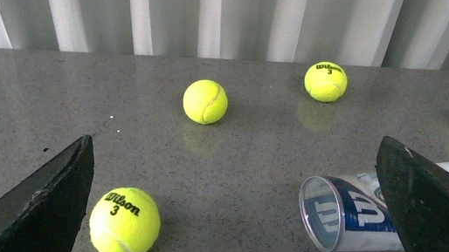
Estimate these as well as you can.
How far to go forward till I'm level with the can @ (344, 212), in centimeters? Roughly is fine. 13 centimeters.
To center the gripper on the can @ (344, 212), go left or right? Right.
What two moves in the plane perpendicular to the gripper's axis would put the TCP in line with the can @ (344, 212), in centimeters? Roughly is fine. 12 centimeters right and 19 centimeters down.
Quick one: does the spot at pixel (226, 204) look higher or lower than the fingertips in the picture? Lower.
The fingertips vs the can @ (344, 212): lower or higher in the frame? Higher.
